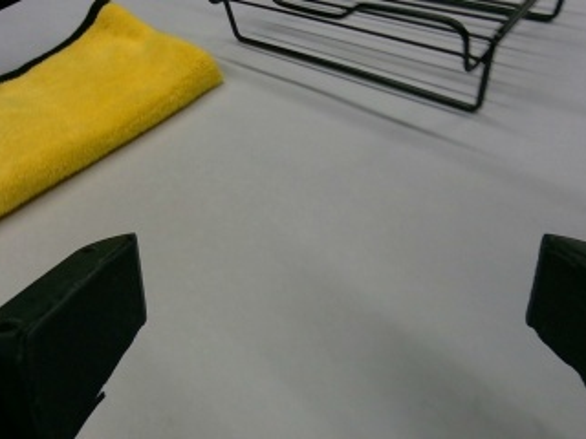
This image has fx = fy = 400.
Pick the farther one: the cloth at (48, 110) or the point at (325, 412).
The cloth at (48, 110).
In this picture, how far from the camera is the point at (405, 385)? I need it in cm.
13.7 cm.
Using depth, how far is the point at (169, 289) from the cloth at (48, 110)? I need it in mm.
176 mm.
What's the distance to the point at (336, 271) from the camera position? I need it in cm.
17.0 cm.
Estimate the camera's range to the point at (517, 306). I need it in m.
0.146 m.
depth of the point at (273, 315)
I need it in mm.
163 mm.
